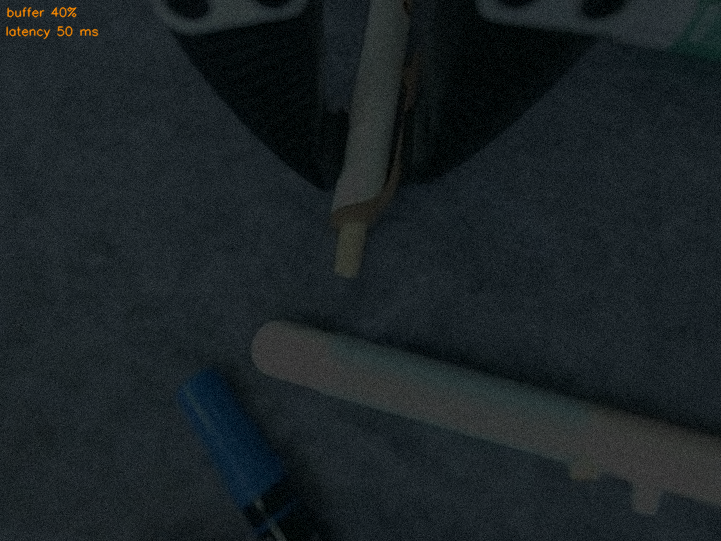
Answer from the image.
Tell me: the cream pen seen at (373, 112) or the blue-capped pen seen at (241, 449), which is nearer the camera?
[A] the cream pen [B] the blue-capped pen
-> B
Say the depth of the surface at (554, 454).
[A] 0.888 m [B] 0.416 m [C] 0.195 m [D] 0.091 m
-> D
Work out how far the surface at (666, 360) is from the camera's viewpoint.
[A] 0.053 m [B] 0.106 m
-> B
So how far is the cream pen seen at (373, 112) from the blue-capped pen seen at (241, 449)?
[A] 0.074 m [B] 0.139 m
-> A
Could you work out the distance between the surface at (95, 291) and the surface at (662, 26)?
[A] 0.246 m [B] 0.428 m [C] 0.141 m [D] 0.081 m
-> C
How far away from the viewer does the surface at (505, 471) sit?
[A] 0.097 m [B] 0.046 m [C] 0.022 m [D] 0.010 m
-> A
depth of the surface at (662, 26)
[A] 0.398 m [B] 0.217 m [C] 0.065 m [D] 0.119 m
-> D
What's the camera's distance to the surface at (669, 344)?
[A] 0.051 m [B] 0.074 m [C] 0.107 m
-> C
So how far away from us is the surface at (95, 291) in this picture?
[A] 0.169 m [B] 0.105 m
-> B
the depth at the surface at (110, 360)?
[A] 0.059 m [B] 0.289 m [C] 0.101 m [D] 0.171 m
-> C
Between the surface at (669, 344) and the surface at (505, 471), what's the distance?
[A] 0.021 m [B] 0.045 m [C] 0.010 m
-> B
